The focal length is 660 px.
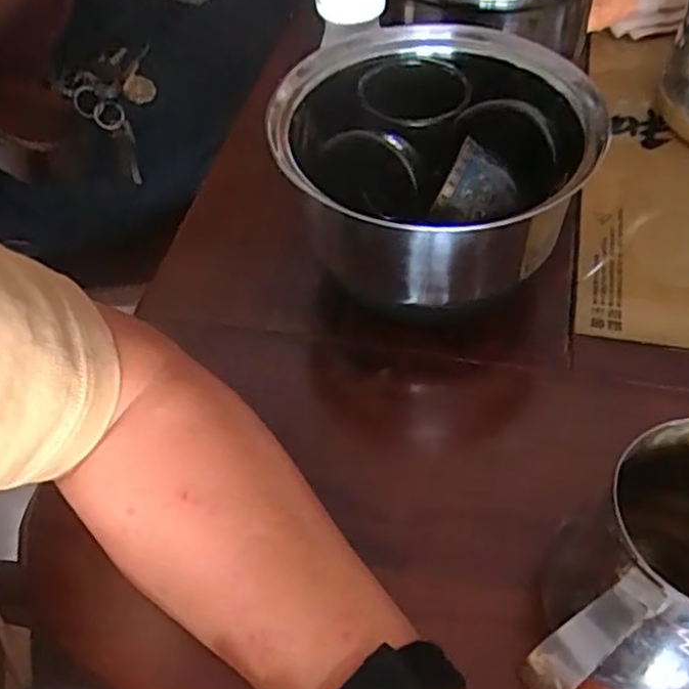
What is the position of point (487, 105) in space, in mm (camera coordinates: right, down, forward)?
(75, -117, 354)

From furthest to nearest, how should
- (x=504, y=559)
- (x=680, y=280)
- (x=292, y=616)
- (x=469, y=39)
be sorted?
(x=680, y=280) → (x=469, y=39) → (x=504, y=559) → (x=292, y=616)

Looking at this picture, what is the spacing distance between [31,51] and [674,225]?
0.640 metres

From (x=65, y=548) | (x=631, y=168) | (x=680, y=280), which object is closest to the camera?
(x=65, y=548)

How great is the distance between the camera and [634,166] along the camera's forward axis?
1.666ft

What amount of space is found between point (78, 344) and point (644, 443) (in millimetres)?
210

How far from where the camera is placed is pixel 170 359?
0.943ft

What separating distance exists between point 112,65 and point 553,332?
62.3 cm

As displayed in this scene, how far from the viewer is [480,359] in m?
0.365

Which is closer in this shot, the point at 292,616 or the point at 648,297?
the point at 292,616

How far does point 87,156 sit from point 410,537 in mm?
655

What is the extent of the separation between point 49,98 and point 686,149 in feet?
1.825

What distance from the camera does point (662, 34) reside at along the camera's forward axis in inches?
23.10

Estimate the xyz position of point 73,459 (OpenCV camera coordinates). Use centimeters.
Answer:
(-10.8, 4.9, 26.7)

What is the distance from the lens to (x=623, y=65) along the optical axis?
2.027ft

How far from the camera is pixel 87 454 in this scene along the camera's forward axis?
0.270 meters

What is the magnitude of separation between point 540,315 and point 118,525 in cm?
24.3

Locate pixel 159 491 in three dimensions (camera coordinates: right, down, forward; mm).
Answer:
(-72, 60, 255)

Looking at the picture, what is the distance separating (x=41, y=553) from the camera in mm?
322

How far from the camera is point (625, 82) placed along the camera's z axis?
0.637 m

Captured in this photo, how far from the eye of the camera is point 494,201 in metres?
0.313

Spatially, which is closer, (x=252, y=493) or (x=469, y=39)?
(x=252, y=493)

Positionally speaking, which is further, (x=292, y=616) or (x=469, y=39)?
(x=469, y=39)
